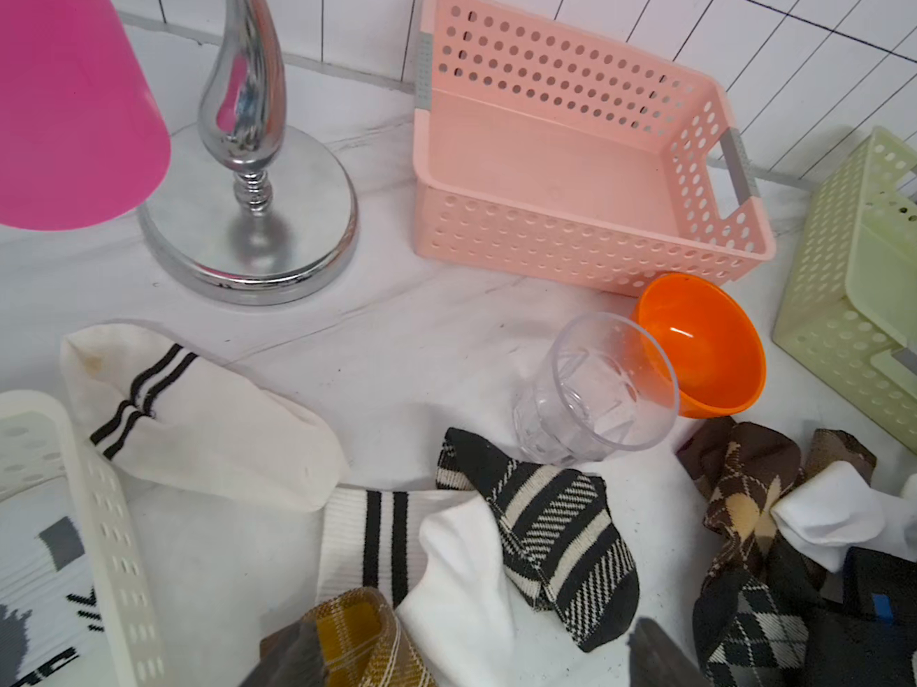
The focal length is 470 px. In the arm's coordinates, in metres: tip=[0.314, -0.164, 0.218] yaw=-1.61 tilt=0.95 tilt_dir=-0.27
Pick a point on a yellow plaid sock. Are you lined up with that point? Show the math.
Yellow plaid sock: pixel (381, 685)
Spot straight below the gripper: (357, 622)
Gap right in the picture: about 0.007 m
Gap up in the picture: about -0.022 m
Picture right, in the arm's axes = (cos(yaw), sin(yaw)) = (cos(-1.61), sin(-1.61)) = (-0.039, -0.999)
Picture up, in the arm's axes = (-sin(yaw), cos(yaw)) = (0.999, -0.039)
Move = gap right * picture right + gap up * picture up = 0.007 * (-0.039, -0.999) + (-0.022) * (0.999, -0.039) = (-0.022, -0.006) m
Target = tip + move = (0.314, -0.164) + (-0.022, -0.006) = (0.292, -0.170) m
Distance to move = sqrt((-0.022)^2 + (-0.006)^2) = 0.023 m
Lined up (within 0.02 m)? 0.023 >= 0.02, so no
